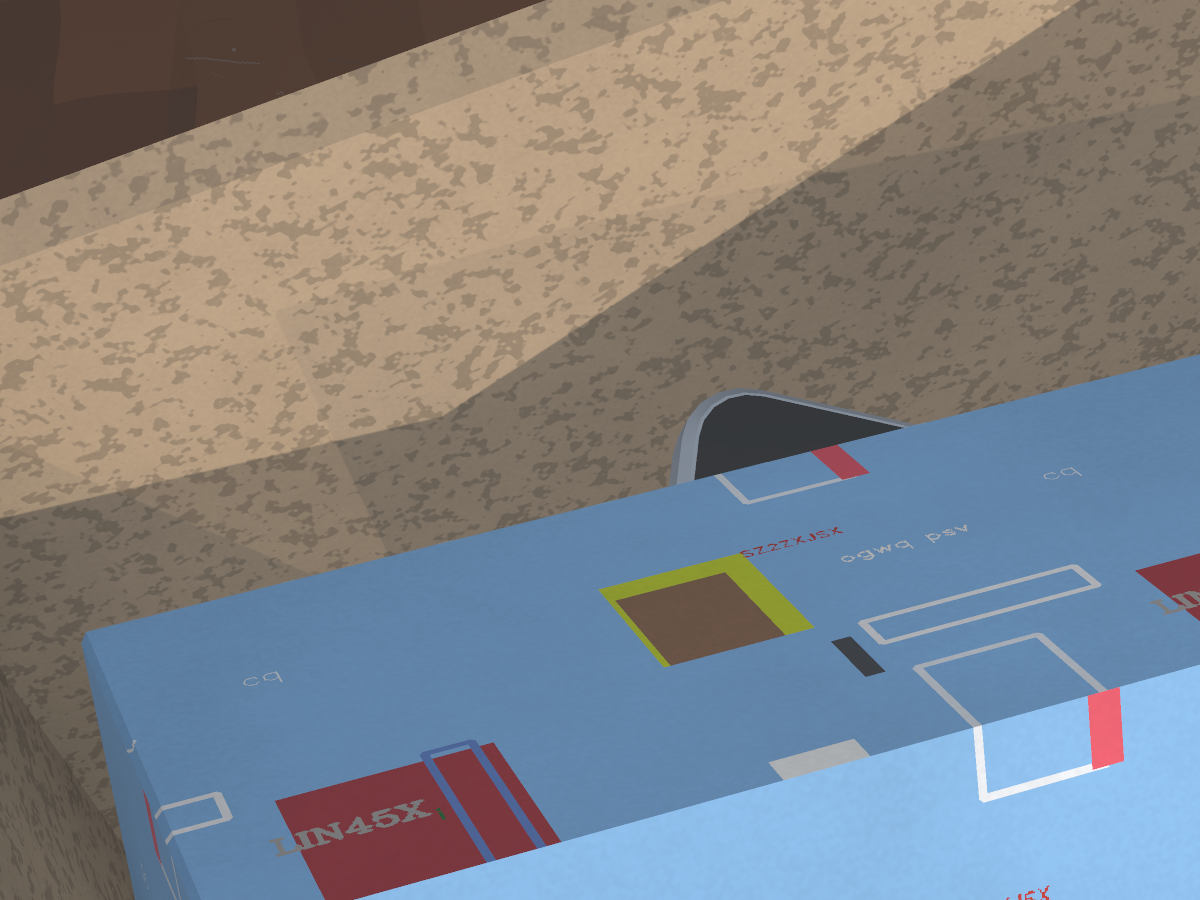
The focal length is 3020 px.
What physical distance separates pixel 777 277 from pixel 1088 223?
4.9cm

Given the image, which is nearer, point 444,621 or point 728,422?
point 444,621

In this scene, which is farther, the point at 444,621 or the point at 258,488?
the point at 258,488

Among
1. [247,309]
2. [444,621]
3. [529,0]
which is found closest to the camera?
[444,621]

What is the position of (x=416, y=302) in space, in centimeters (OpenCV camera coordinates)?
(-2.5, -2.0, 41.3)

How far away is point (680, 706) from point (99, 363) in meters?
0.135

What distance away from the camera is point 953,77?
410mm

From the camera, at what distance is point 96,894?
1.507 ft

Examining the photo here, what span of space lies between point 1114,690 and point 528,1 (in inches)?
14.07

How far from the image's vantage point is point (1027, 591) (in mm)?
309

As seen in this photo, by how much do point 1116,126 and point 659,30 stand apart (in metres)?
0.080

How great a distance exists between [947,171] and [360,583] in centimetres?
13.3

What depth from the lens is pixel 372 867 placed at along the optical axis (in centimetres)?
27.4

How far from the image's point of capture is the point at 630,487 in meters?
0.463

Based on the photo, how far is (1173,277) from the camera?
464 mm

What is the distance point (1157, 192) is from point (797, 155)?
6.4 cm

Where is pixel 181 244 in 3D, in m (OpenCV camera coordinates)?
(-0.054, -0.026, 0.389)

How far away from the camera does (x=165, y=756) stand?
0.299 metres

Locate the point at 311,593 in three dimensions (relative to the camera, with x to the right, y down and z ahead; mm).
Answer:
(-32, 16, 330)

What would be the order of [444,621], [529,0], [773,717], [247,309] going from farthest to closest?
[529,0], [247,309], [444,621], [773,717]

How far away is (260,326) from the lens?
40.6cm

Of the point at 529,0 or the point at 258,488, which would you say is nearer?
the point at 258,488

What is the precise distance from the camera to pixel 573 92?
389 mm
